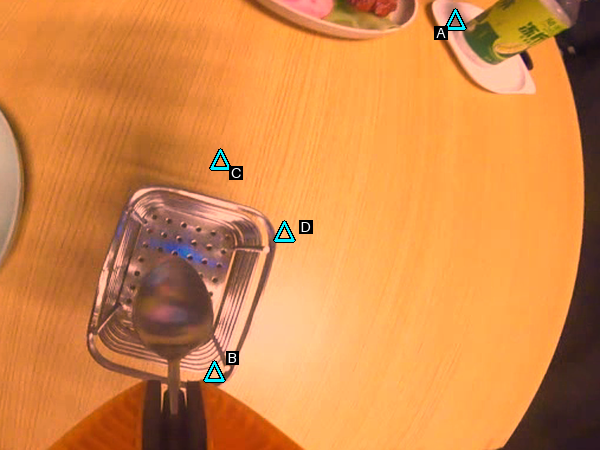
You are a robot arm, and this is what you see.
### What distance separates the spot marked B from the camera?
25.5 cm

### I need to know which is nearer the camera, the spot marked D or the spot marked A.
the spot marked D

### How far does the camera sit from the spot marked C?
27.2 cm

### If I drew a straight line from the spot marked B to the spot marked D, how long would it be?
12.6 cm

